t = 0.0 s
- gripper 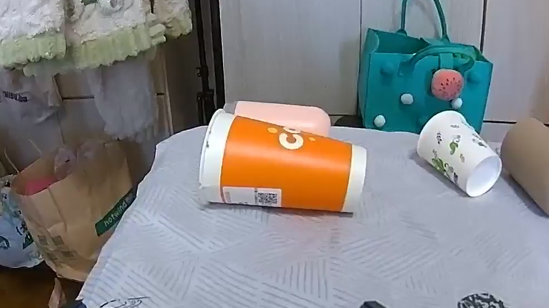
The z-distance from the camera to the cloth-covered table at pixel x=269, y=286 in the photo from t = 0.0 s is 0.295 meters.
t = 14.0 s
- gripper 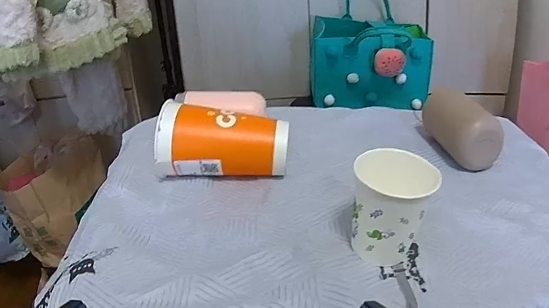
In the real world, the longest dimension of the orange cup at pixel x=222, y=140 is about 0.138 meters.
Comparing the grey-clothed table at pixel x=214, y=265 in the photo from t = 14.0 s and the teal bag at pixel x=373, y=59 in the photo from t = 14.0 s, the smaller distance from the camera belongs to the grey-clothed table.
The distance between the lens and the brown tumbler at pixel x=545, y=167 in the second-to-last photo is 0.324 meters.
